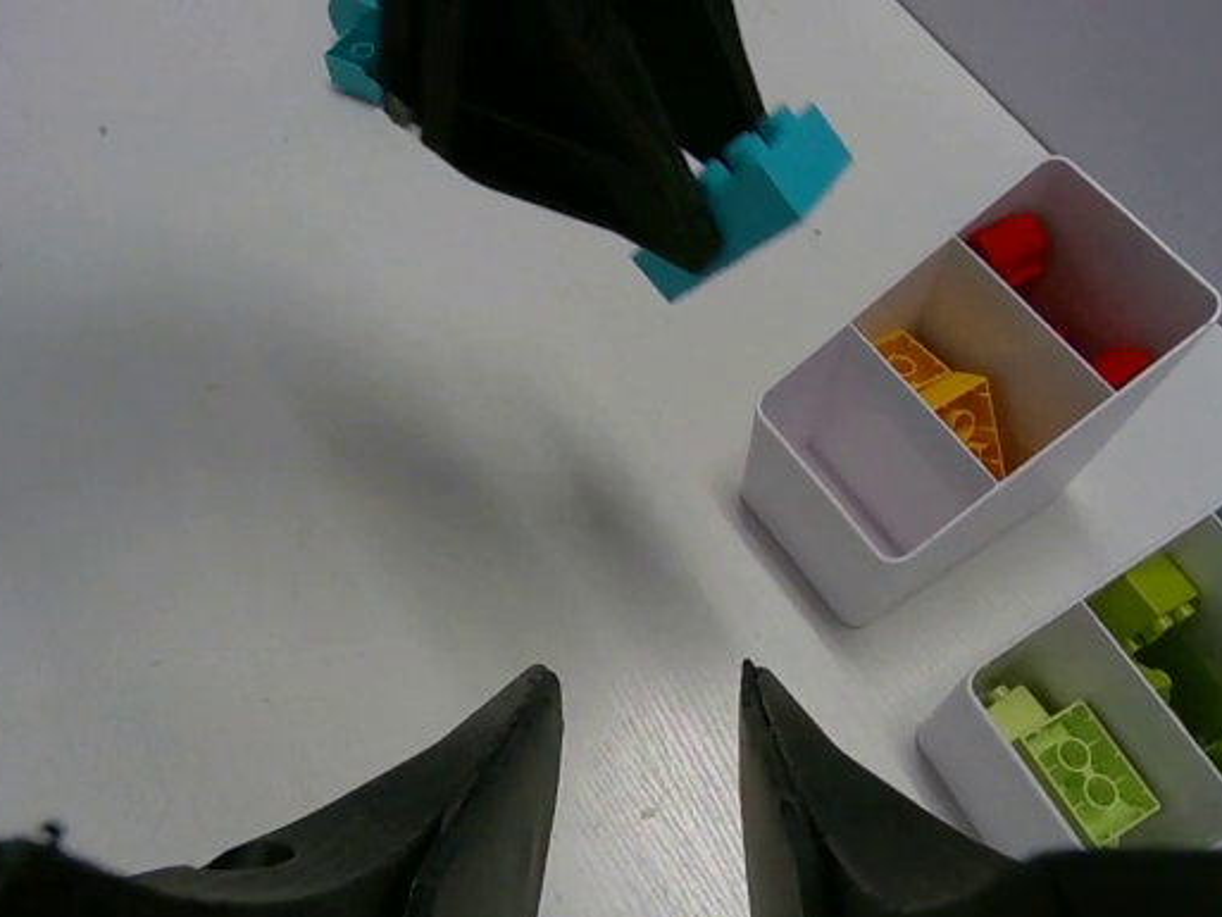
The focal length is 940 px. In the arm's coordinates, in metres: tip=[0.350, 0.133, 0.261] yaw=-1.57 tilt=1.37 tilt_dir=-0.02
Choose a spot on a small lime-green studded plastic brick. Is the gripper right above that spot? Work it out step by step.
Small lime-green studded plastic brick: at (1151, 596)
Spot straight below the gripper: (615, 913)
Offset right in the picture ≈ 0.188 m
Offset up in the picture ≈ 0.099 m
Picture right, in the arm's axes = (cos(yaw), sin(yaw)) = (cos(-1.57), sin(-1.57)) = (0.001, -1.000)
Picture up, in the arm's axes = (-sin(yaw), cos(yaw)) = (1.000, 0.001)
Move = offset right · picture right + offset up · picture up = 0.188 · (0.001, -1.000) + 0.099 · (1.000, 0.001) = (0.099, -0.188) m
New position = tip + move = (0.350, 0.133) + (0.099, -0.188) = (0.449, -0.055) m
Length of the move = √(0.099² + (-0.188)²) = 0.212 m
Lined up (within 0.02 m)? 0.212 ≥ 0.02, so no
